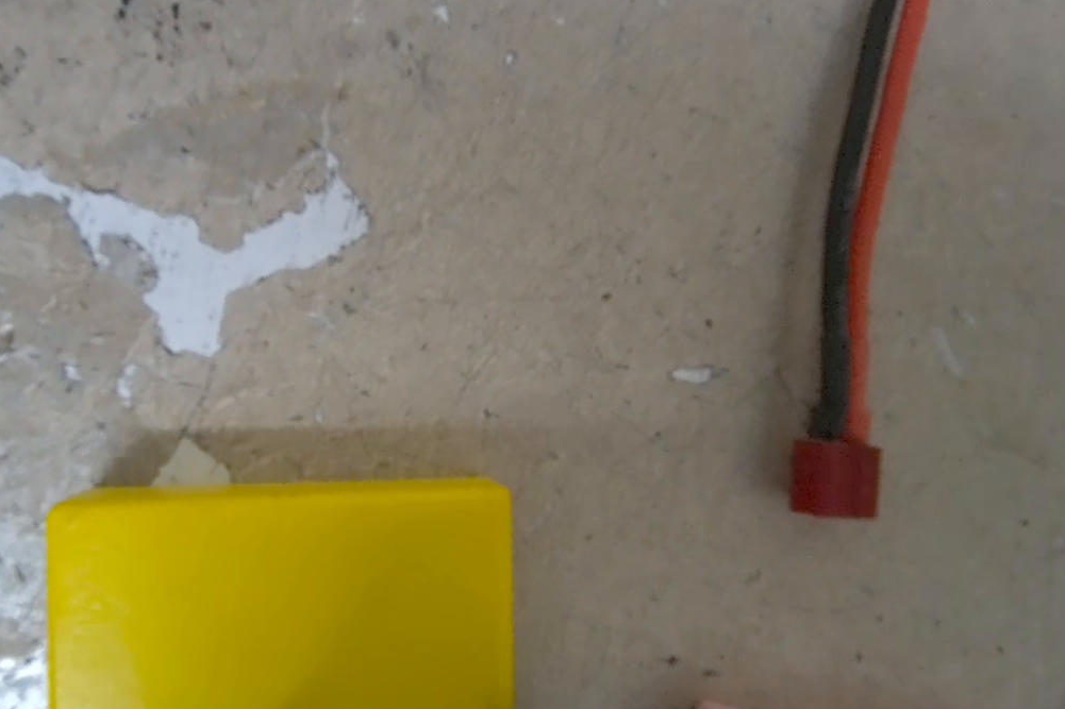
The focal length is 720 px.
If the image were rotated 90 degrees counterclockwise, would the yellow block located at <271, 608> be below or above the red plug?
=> below
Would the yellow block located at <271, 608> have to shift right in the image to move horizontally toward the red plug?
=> yes
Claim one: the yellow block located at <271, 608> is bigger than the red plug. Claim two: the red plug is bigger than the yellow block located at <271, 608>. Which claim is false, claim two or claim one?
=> claim two
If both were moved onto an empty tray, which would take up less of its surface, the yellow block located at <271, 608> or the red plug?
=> the red plug
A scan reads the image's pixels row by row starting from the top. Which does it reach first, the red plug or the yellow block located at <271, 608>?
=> the red plug
